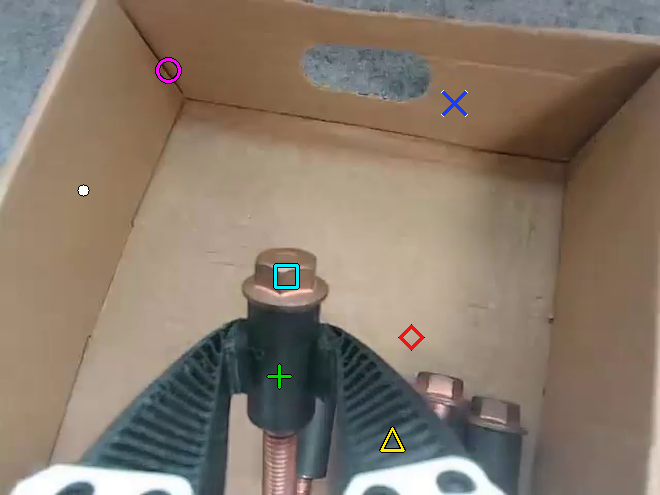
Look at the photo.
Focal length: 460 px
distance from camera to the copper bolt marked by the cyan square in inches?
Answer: I'd say 4.4in.
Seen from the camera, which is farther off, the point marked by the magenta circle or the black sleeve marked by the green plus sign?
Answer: The point marked by the magenta circle is farther.
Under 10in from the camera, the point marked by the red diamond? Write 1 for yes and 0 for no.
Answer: 1
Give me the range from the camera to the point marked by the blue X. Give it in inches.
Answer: Roughly 7.5in from the viewpoint.
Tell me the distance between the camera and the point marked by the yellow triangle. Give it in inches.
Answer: Roughly 3.4in from the viewpoint.
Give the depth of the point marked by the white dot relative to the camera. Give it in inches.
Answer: Somewhere near 7.4in.
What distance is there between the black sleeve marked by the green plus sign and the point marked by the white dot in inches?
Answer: They're about 4.9in apart.
